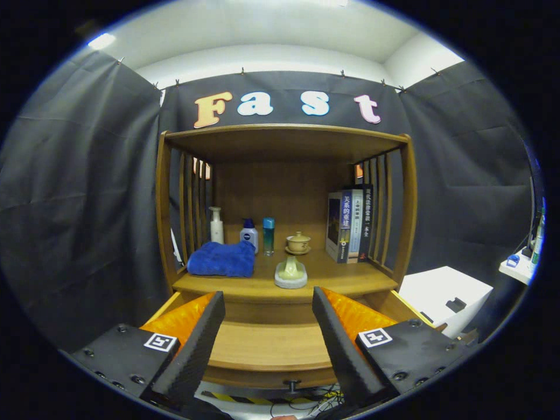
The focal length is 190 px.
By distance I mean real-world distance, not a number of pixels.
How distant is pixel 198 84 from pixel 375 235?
1.535 m

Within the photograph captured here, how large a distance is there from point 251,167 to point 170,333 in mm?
719

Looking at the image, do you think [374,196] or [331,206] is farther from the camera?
[331,206]

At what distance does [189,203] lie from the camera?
515 mm

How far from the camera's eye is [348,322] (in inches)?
3.48

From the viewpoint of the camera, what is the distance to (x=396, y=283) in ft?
1.200

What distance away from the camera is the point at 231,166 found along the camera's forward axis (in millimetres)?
731

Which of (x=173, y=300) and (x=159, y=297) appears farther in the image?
(x=159, y=297)

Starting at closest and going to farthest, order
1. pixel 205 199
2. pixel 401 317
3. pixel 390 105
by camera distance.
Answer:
pixel 401 317 < pixel 205 199 < pixel 390 105

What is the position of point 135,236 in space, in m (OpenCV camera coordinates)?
(-0.874, 0.184, 0.876)

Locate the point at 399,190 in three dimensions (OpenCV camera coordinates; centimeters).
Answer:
(74.6, -14.0, 99.2)

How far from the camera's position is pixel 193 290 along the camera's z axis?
0.368m

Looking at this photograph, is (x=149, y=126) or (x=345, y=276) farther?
(x=149, y=126)

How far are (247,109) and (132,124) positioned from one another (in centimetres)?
77.3

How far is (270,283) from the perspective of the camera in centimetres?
44.9

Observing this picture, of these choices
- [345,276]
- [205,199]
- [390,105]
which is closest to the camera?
[345,276]

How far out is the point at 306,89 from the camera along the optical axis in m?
0.943

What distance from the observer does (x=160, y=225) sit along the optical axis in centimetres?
34.5

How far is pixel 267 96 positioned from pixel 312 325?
1.287m

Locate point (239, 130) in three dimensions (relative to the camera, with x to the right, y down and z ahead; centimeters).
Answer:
(-8.5, -19.9, 36.7)

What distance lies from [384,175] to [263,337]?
0.615 metres

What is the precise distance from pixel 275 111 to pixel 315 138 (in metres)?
0.733

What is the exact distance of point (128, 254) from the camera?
80.1 cm
